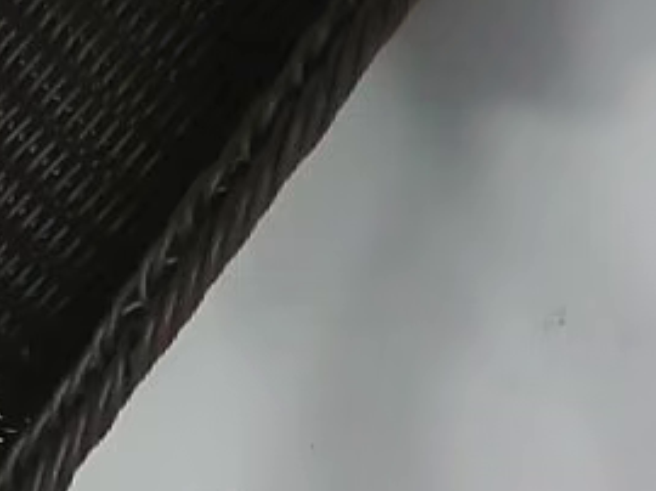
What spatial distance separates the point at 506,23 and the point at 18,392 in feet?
0.606

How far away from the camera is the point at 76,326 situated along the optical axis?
1.285 ft

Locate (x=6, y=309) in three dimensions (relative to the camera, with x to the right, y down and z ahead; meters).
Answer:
(-0.100, 0.020, 0.406)

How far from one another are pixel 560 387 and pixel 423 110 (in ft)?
0.270

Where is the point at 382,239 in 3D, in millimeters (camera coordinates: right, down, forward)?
(15, -2, 342)

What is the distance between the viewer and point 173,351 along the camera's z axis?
14.88 inches

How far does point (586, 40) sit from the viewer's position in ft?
1.016

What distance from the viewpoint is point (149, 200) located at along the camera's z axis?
1.229 ft

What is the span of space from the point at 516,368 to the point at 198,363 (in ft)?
0.323

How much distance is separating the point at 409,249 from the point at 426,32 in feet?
0.191

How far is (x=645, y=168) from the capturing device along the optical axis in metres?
0.307

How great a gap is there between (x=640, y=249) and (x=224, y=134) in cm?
12.3

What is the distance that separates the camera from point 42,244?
39.6 cm

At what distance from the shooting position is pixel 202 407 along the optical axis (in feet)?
1.224

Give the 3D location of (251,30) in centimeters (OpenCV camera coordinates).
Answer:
(-2.1, -6.0, 35.1)

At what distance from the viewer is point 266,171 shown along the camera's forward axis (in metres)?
0.268

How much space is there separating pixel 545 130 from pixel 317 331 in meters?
0.088

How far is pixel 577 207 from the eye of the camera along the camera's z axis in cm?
31.6
